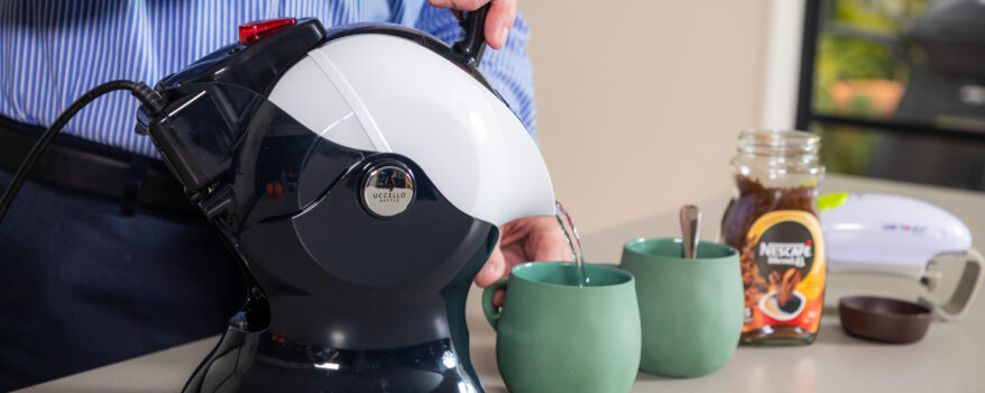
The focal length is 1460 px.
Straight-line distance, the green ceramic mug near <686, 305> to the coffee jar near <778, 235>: 12 cm.
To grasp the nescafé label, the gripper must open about 6 cm.
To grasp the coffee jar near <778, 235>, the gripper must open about 8 cm.
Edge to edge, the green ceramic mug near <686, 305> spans 10 cm.
